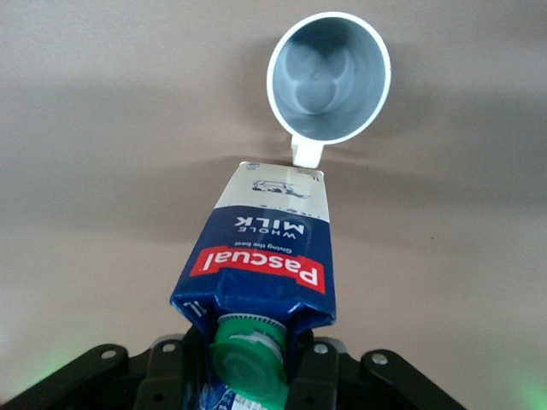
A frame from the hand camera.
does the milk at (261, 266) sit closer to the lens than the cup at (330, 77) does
Yes.
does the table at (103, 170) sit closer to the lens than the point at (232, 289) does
No.
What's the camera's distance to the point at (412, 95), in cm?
30.8 cm.
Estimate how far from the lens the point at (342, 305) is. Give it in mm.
412 mm.
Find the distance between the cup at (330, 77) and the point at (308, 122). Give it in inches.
2.2 in.
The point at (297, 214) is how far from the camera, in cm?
16.8 cm.
